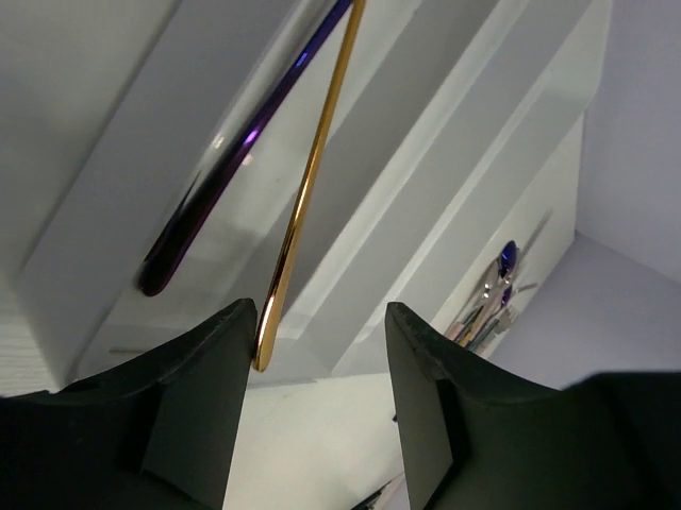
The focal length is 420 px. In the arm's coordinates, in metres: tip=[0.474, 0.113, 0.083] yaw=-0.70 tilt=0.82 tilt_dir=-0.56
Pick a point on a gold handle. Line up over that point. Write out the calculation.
Gold handle: at (266, 335)
Going straight down, the gripper lands at: (237, 244)
Gap right in the picture ~ -0.016 m (measured parallel to the ground, though from here the point appears right of the landing spot)
Gap up in the picture ~ -0.010 m
Picture right, in the arm's axes = (cos(yaw), sin(yaw)) = (cos(-0.70), sin(-0.70)) = (0.765, -0.644)
Picture up, in the arm's axes = (-sin(yaw), cos(yaw)) = (0.644, 0.765)
Move = gap right * picture right + gap up * picture up = -0.016 * (0.765, -0.644) + (-0.010) * (0.644, 0.765) = (-0.019, 0.003) m
New position = tip + move = (0.474, 0.113) + (-0.019, 0.003) = (0.455, 0.116) m
Distance to move = sqrt((-0.019)**2 + 0.003**2) = 0.019 m
Already lined up (within 0.02 m)? 0.019 < 0.02, so yes
